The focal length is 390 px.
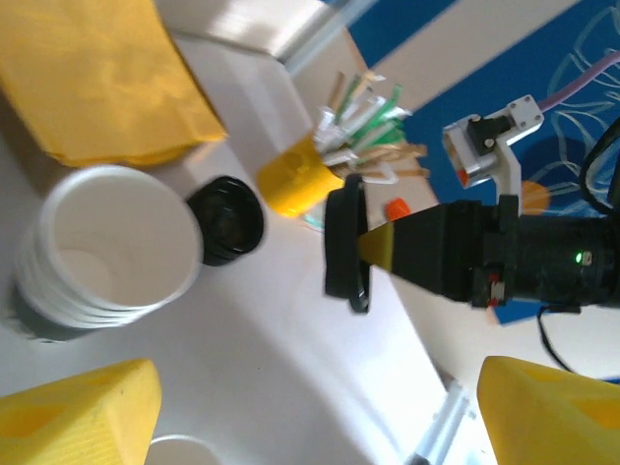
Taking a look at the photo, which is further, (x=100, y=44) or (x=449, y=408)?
(x=449, y=408)

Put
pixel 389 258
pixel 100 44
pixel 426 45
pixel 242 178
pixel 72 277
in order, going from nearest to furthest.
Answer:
pixel 72 277
pixel 389 258
pixel 100 44
pixel 242 178
pixel 426 45

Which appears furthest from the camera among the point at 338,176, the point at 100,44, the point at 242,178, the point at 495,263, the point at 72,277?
the point at 242,178

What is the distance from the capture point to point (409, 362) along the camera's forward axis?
2.171 feet

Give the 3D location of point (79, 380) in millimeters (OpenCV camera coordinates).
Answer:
(-48, 31, 79)

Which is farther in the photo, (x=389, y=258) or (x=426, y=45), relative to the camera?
(x=426, y=45)

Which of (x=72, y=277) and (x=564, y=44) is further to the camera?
(x=564, y=44)

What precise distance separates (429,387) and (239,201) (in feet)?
1.590

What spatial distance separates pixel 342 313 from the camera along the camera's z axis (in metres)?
0.584

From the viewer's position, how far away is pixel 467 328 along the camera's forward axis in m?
0.714

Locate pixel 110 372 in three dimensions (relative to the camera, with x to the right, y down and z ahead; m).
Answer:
(-0.043, 0.030, 0.084)

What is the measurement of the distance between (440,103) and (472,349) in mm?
452

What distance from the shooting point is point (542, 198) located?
23.93 inches

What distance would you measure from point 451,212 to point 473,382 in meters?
0.616

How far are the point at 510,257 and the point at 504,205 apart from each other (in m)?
0.029

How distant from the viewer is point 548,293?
0.228m

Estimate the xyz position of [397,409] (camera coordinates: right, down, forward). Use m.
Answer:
(0.133, 0.270, 0.586)

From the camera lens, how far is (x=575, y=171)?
577mm

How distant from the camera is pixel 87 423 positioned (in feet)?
0.220

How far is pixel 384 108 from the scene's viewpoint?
520mm

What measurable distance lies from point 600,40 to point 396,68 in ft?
0.982

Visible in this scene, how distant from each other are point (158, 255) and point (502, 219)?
0.661 feet

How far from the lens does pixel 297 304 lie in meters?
0.523
